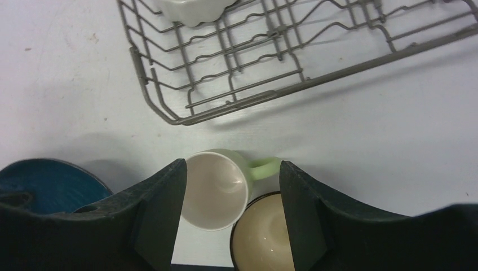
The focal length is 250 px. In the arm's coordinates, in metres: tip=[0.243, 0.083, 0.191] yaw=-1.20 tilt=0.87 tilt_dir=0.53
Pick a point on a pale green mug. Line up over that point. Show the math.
Pale green mug: pixel (223, 175)
Where the gripper would land: (260, 145)
Offset right in the picture ≈ -0.047 m
Offset up in the picture ≈ -0.039 m
Picture right, in the arm's axes = (cos(yaw), sin(yaw)) = (cos(-1.20), sin(-1.20)) = (0.362, -0.932)
Picture up, in the arm's axes = (-sin(yaw), cos(yaw)) = (0.932, 0.362)
Move = offset right · picture right + offset up · picture up = -0.047 · (0.362, -0.932) + (-0.039) · (0.932, 0.362) = (-0.053, 0.030) m
Target = tip + move = (0.243, 0.083) + (-0.053, 0.030) = (0.190, 0.113) m
Distance to move = √((-0.053)² + 0.030²) = 0.061 m
Lined up before the move (within 0.02 m)? 0.061 ≥ 0.02, so no
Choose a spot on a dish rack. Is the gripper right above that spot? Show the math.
Dish rack: pixel (206, 77)
Where the gripper would land: (260, 145)
Offset right in the picture ≈ -0.073 m
Offset up in the picture ≈ 0.093 m
Picture right, in the arm's axes = (cos(yaw), sin(yaw)) = (cos(-1.20), sin(-1.20)) = (0.362, -0.932)
Picture up, in the arm's axes = (-sin(yaw), cos(yaw)) = (0.932, 0.362)
Move = offset right · picture right + offset up · picture up = -0.073 · (0.362, -0.932) + 0.093 · (0.932, 0.362) = (0.060, 0.102) m
Target = tip + move = (0.243, 0.083) + (0.060, 0.102) = (0.303, 0.185) m
Distance to move = √(0.060² + 0.102²) = 0.118 m
Lined up (within 0.02 m)? 0.118 ≥ 0.02, so no
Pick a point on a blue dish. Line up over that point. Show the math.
Blue dish: pixel (50, 187)
Where the gripper would land: (260, 145)
Offset right in the picture ≈ -0.266 m
Offset up in the picture ≈ -0.053 m
Picture right, in the arm's axes = (cos(yaw), sin(yaw)) = (cos(-1.20), sin(-1.20)) = (0.362, -0.932)
Picture up, in the arm's axes = (-sin(yaw), cos(yaw)) = (0.932, 0.362)
Move = offset right · picture right + offset up · picture up = -0.266 · (0.362, -0.932) + (-0.053) · (0.932, 0.362) = (-0.146, 0.229) m
Target = tip + move = (0.243, 0.083) + (-0.146, 0.229) = (0.097, 0.312) m
Distance to move = √((-0.146)² + 0.229²) = 0.272 m
Lined up before the move (within 0.02 m)? 0.272 ≥ 0.02, so no
